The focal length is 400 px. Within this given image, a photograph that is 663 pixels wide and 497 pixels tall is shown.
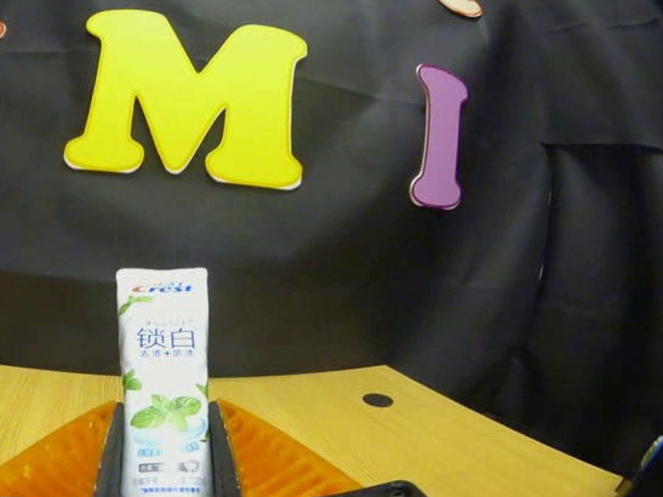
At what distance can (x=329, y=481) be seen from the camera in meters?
0.083

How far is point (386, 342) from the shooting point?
2.066 feet

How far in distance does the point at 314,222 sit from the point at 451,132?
0.380 meters

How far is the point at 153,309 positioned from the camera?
0.122m

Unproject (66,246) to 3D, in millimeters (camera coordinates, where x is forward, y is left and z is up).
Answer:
(367, 300, 2)

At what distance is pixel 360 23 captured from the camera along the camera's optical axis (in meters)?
0.618

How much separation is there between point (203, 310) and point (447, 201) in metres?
0.628

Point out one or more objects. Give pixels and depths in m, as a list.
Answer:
- white toothpaste tube (163, 409): 0.103 m

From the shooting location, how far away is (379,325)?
0.618m

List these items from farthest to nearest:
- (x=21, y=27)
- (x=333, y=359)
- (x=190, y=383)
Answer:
1. (x=333, y=359)
2. (x=21, y=27)
3. (x=190, y=383)

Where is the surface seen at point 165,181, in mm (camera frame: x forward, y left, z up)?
(426, 195, 93)

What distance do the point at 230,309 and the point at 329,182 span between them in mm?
241

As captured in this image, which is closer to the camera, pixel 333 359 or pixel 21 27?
pixel 21 27

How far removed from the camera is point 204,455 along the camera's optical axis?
9.7 centimetres

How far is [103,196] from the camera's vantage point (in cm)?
38.7

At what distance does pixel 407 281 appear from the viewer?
644 millimetres

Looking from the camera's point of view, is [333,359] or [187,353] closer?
[187,353]

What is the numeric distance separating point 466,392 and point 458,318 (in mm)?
196
